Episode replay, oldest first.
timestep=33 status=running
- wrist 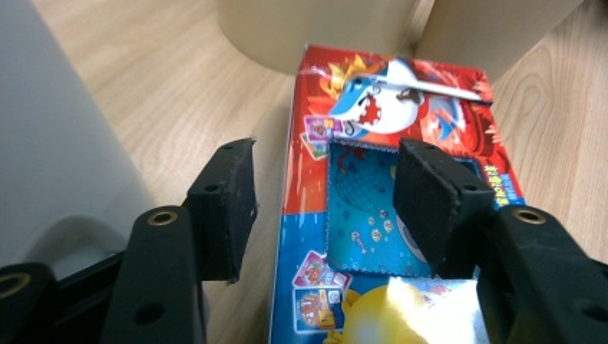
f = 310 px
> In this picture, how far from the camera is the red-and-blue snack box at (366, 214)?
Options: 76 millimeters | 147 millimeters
147 millimeters
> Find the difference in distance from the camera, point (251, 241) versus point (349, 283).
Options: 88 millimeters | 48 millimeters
48 millimeters
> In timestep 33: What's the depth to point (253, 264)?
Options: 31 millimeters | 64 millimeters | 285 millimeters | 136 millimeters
136 millimeters
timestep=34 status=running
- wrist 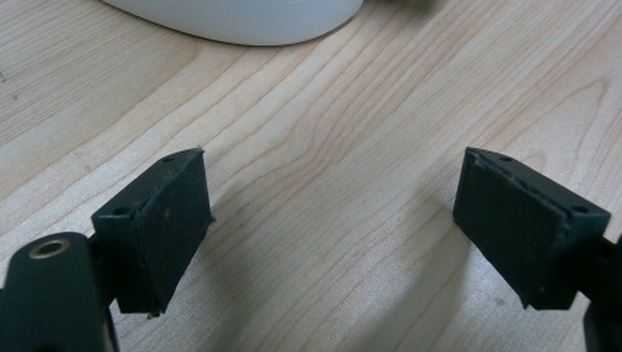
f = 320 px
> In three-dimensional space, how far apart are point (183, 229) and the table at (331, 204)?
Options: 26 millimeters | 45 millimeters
45 millimeters
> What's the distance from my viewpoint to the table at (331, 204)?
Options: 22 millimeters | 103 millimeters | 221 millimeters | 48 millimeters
103 millimeters
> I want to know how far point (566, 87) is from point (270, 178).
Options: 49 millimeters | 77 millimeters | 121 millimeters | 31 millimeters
121 millimeters
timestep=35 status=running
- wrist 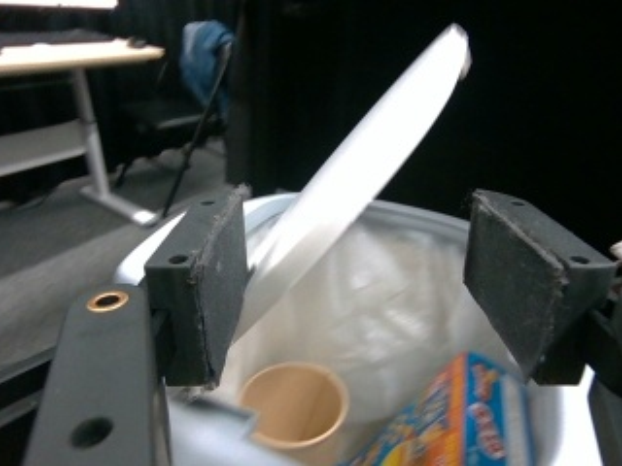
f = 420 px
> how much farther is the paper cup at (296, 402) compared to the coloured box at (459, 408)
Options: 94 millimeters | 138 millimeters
94 millimeters
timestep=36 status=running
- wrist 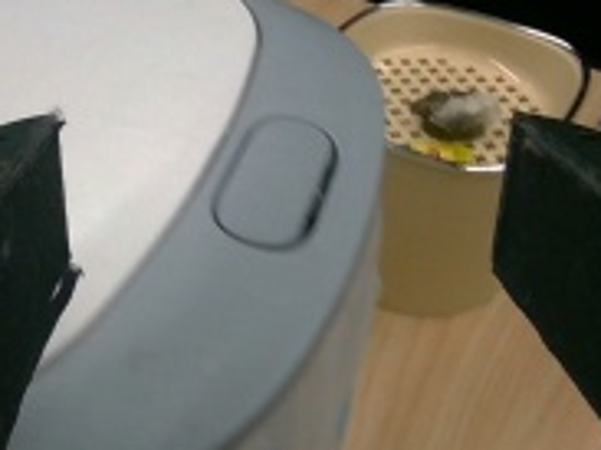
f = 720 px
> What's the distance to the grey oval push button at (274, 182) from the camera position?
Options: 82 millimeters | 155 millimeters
155 millimeters
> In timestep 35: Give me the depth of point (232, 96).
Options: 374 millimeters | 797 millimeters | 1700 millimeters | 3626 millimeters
1700 millimeters
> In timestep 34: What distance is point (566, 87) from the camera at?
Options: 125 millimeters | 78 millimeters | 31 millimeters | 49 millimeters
125 millimeters
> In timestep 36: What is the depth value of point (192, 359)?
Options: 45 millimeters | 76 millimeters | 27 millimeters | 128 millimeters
128 millimeters
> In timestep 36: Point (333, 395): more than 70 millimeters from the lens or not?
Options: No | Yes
Yes
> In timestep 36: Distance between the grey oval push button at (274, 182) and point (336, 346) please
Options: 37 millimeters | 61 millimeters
37 millimeters
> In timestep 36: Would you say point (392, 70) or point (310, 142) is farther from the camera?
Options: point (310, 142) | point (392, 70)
point (392, 70)
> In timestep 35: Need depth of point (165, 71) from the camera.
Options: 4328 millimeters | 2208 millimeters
2208 millimeters
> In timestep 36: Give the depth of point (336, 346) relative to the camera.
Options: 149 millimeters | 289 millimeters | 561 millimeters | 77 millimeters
149 millimeters
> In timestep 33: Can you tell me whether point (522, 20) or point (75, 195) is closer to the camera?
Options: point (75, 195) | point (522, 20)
point (75, 195)
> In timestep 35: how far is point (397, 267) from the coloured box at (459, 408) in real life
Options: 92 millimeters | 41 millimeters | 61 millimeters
92 millimeters
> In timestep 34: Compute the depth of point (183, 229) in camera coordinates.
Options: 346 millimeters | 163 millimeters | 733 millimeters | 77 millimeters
77 millimeters
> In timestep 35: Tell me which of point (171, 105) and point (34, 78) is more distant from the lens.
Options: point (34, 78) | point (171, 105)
point (171, 105)
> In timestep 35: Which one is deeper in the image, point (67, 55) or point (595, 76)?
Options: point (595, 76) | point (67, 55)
point (67, 55)
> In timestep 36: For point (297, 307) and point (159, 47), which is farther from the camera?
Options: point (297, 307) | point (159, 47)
point (159, 47)
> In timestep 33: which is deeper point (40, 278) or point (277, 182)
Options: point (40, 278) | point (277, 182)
point (277, 182)
